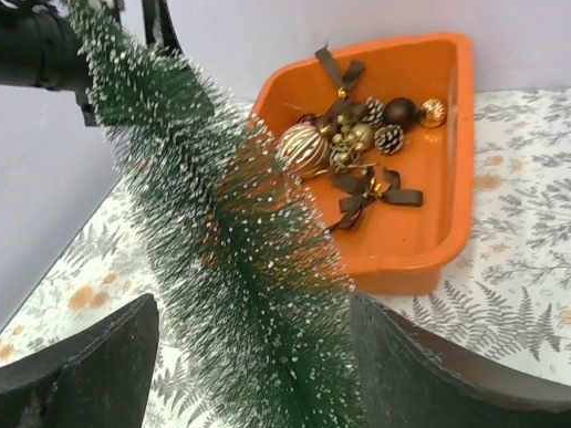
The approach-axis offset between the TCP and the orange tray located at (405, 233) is 264 millimeters.
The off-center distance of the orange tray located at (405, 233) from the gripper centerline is 179 millimeters to the right.
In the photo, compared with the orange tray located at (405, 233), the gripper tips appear lower.
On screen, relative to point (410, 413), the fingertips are higher.
